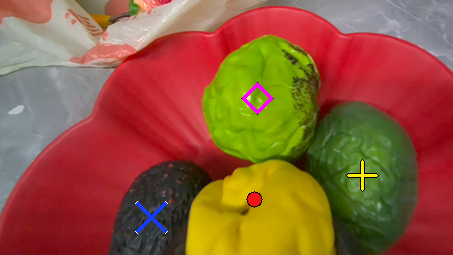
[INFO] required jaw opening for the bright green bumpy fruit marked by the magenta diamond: 0.06 m.
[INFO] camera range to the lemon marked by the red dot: 0.08 m.
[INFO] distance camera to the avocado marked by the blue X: 0.10 m.
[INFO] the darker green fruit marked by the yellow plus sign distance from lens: 0.10 m.
